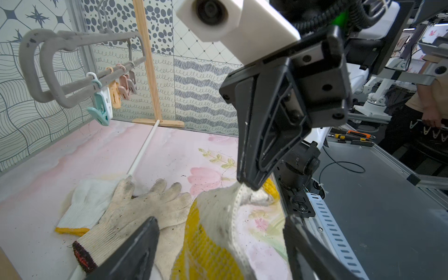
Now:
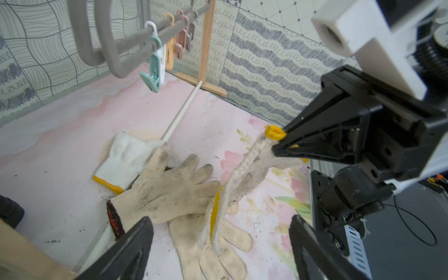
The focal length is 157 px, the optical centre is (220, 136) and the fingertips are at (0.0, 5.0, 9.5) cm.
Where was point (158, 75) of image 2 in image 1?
[105, 110]
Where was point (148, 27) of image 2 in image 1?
[89, 75]
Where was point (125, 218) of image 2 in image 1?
[95, 252]
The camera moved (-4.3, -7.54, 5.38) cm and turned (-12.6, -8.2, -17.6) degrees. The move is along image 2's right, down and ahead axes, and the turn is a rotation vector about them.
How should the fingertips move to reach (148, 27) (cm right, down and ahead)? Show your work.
Same point in image 1: (89, 75)
Lens distortion: small
Corrected for the turn = (89, 75) rotated by (12.6, 8.2, 17.6) degrees = (138, 3)
Parallax in y = 3 - 27 = -24 px
Pixels from centre = 3 - 136 = -133 px
Depth = (focal length · move down - pixels from centre · move ahead) / parallax = (157 · (-7.54) - (-133) · 5.38) / (-24) = (-1183.78 - (-715.54)) / (-24) = -468.24 / (-24) = 19.5 cm
Right of the camera ≈ -8.9 cm
Down from the camera ≈ -12.6 cm
Offset = (right, down, depth) - fingertips = (-8.9, -12.6, 19.5) - (0.0, 5.0, 9.5) = (-8.9, -17.6, 10.0) cm
Between the fingers? no
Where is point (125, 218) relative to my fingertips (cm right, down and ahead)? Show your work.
Same point in image 1: (95, 252)
Lens distortion: small
Corrected for the turn = (95, 252) rotated by (12.6, 8.2, 17.6) degrees = (119, 167)
Parallax in y = 167 - 218 = -51 px
Pixels from centre = 167 - 136 = 31 px
Depth = (focal length · move down - pixels from centre · move ahead) / parallax = (157 · (-7.54) - 31 · 5.38) / (-51) = (-1183.78 - 166.78) / (-51) = -1350.56 / (-51) = 26.5 cm
Right of the camera ≈ -16.1 cm
Down from the camera ≈ 13.1 cm
Offset = (right, down, depth) - fingertips = (-16.1, 13.1, 26.5) - (0.0, 5.0, 9.5) = (-16.1, 8.1, 17.0) cm
Between the fingers? no
